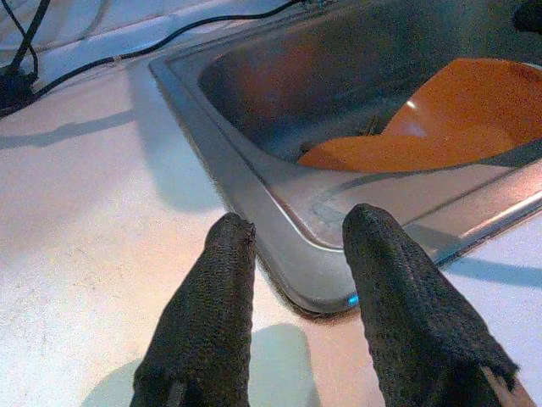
The distance between the lens and the point at (x=290, y=367) is 12 cm.
The camera sees the point at (x=80, y=37) at a depth of 45 cm.
The picture puts the point at (x=80, y=338) at a depth of 15 cm.
Between the point at (x=104, y=387) and the point at (x=60, y=20), the distance is 47 cm.
